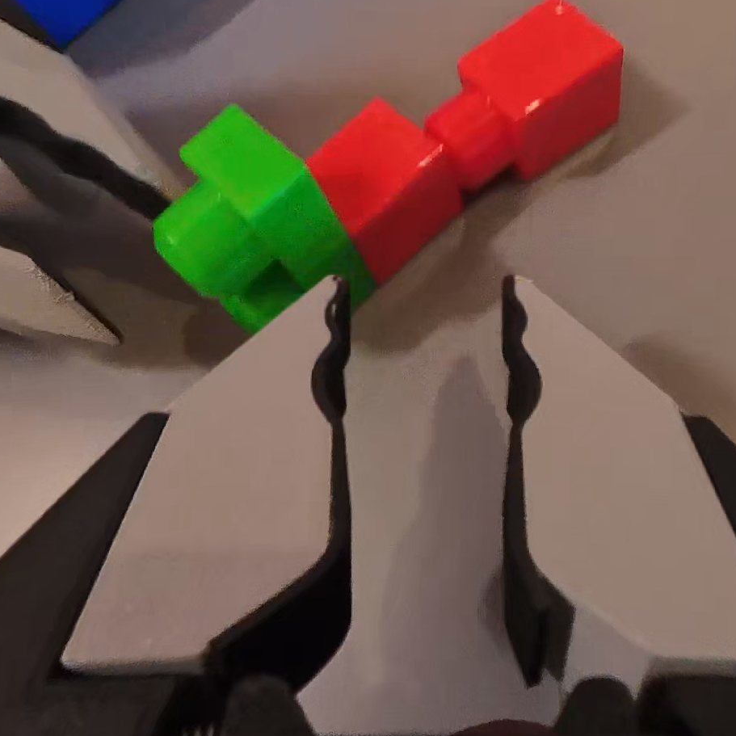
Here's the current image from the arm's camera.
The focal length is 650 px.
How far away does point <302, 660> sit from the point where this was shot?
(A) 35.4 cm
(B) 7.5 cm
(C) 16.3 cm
(B)
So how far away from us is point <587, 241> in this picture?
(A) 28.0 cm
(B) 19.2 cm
(B)
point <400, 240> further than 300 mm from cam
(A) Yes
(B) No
(B)
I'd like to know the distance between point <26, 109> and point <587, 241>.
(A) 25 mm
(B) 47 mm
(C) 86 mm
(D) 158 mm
(D)
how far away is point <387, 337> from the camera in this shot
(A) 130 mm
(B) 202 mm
(B)
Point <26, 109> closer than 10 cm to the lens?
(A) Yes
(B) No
(B)
